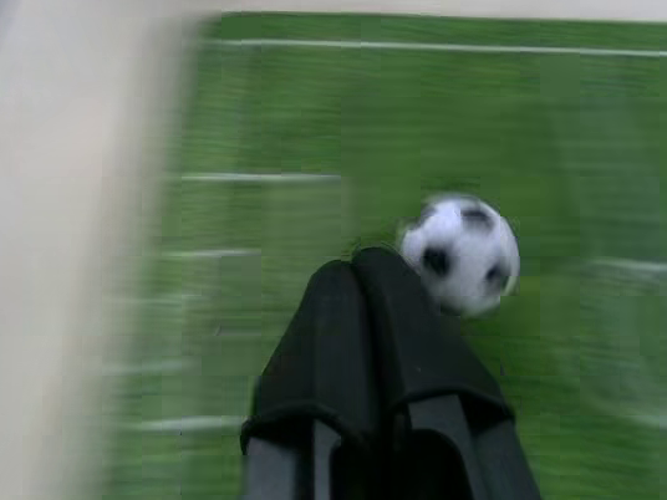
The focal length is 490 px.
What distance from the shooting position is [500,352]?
0.103 metres

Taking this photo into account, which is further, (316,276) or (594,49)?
(594,49)

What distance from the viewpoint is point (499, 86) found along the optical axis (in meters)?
0.136

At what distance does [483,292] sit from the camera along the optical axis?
94 millimetres

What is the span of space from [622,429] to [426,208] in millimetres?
62

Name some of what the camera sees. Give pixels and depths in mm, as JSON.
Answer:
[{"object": "tiny black-and-white soccer ball", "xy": [461, 251], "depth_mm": 92}]

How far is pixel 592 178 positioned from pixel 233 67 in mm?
102

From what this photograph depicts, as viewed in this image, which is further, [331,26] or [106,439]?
[331,26]

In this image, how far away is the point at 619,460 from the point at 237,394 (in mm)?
76

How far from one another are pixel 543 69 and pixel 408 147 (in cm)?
4.9

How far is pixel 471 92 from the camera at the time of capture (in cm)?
13.6

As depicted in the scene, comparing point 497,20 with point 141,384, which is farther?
point 497,20

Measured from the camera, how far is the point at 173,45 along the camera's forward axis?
0.483 ft

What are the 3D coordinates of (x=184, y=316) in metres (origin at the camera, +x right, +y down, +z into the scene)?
(-0.033, 0.015, 0.109)

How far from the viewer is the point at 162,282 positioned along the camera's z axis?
113mm

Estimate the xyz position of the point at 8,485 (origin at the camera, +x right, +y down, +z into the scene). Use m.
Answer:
(-0.064, 0.046, 0.096)

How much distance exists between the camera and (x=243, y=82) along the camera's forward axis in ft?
0.454

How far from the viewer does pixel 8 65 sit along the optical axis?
146 millimetres
